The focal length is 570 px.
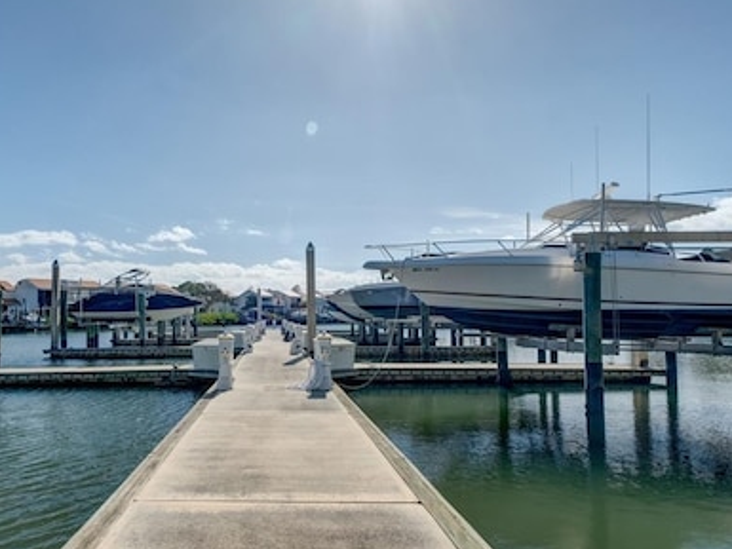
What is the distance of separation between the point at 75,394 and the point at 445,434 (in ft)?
38.2

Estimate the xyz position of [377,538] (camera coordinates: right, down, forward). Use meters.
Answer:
(0.07, 2.13, 4.57)

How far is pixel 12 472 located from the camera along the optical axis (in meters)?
8.65

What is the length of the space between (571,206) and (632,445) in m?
5.96

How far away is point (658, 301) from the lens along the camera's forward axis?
15.2 meters

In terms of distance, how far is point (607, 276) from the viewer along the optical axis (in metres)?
14.9

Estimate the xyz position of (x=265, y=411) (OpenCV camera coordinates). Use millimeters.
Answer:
(-1905, 2566, 10316)

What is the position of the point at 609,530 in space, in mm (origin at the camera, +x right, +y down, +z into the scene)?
(3130, 3416, 8054)

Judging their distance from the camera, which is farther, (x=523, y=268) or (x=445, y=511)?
(x=523, y=268)

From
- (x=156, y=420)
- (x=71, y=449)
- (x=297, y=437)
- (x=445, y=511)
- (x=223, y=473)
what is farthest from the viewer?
(x=156, y=420)

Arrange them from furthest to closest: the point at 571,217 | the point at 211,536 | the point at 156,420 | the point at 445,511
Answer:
1. the point at 571,217
2. the point at 156,420
3. the point at 445,511
4. the point at 211,536

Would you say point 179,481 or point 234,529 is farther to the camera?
point 179,481

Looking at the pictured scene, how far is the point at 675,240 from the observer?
13955 millimetres

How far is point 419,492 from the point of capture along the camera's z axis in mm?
5765

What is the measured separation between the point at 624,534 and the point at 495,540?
1849 millimetres

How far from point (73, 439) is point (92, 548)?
834 cm

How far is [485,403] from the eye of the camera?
17705 millimetres

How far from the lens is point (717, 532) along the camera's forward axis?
321 inches

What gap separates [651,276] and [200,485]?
12748 millimetres

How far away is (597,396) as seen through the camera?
41.3 ft

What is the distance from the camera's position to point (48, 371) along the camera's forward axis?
18.1m

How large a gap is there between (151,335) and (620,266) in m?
34.4

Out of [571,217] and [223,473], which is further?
[571,217]
